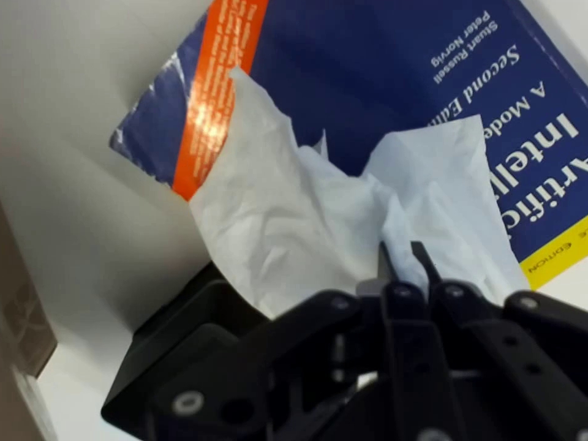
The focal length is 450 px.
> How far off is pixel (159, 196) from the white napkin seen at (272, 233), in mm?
It's about 141 mm.
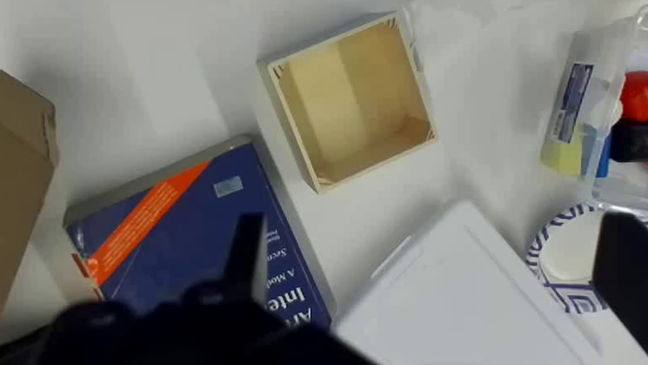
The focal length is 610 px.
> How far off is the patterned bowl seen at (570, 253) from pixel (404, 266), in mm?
It's about 223 mm.
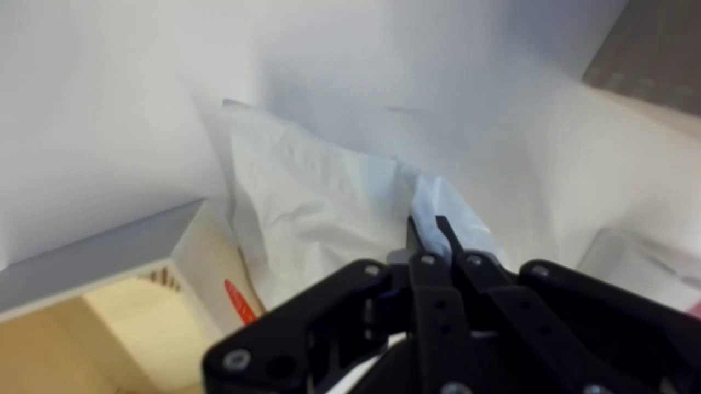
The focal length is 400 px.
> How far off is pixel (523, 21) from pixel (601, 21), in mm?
It's about 40 mm.
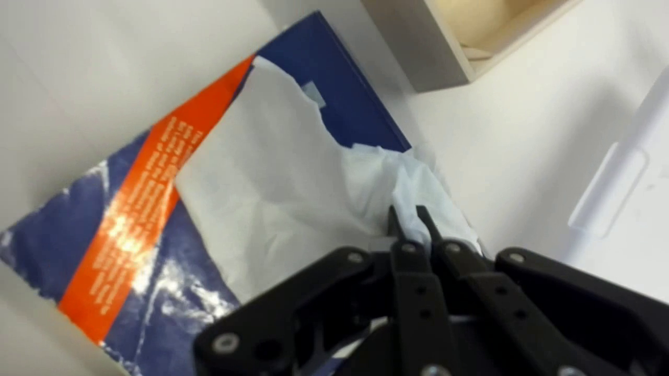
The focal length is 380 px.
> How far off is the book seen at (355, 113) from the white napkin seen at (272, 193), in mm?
It's about 59 mm.
